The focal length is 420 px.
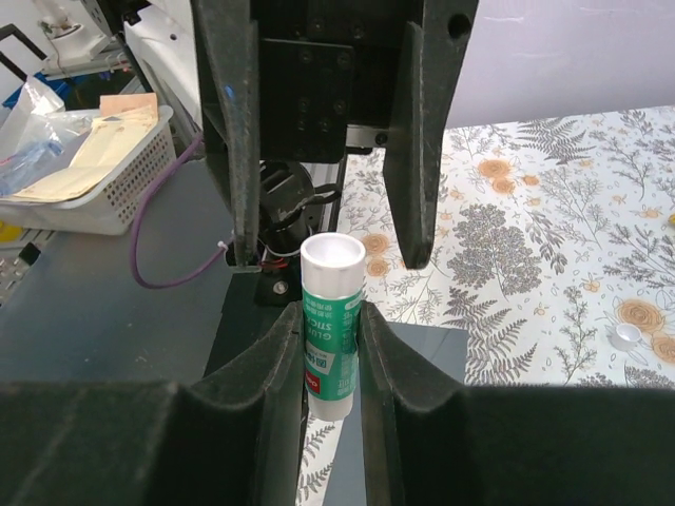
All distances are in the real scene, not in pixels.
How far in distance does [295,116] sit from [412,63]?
0.181 feet

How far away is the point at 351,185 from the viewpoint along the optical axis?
648 millimetres

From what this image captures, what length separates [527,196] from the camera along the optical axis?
559 millimetres

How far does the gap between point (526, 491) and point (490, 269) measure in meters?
0.492

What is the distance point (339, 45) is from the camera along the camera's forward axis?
0.154 metres

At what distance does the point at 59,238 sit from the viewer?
710 millimetres

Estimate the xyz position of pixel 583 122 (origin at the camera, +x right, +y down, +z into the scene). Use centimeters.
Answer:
(38.3, -21.0, 63.9)

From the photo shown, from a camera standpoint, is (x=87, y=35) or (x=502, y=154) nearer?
(x=502, y=154)

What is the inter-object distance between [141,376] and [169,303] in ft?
0.350

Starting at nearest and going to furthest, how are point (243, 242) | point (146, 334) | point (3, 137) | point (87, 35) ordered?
point (243, 242)
point (146, 334)
point (3, 137)
point (87, 35)

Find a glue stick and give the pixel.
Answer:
(333, 269)

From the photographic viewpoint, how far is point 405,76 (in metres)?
0.142

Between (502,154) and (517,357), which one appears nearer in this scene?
(517,357)

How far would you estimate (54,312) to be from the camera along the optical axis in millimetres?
593

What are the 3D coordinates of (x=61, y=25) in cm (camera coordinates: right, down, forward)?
(-74.8, -62.8, 111.1)

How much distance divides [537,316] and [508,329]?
0.035 meters

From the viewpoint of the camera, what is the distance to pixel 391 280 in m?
0.509

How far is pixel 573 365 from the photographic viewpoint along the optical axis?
399mm
